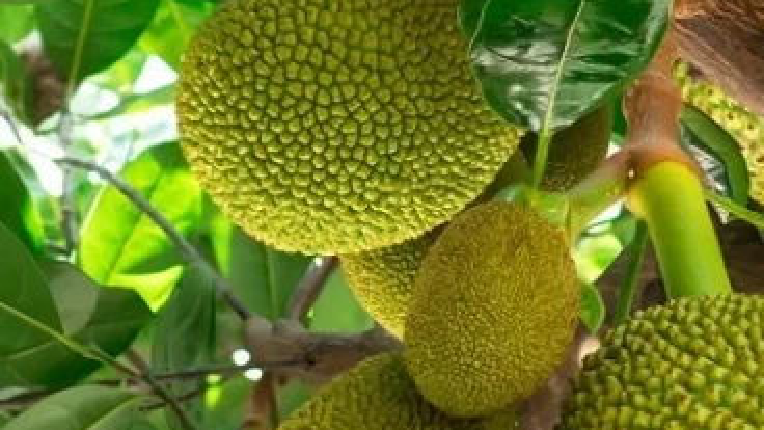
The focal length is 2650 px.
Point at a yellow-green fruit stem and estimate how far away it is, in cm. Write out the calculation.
Location: (679, 229)
Endpoints: (655, 160), (704, 293)
Size in pixels = √((704 − 655)² + (293 − 160)²) = 142 px
Physical size ≈ 6.9 cm
Depth = focal length × physical size ÷ size in pixels = 2650 × 6.9 ÷ 142 = 128.8 cm
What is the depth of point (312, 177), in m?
1.343
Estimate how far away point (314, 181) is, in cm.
134.4
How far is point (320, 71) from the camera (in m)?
1.321
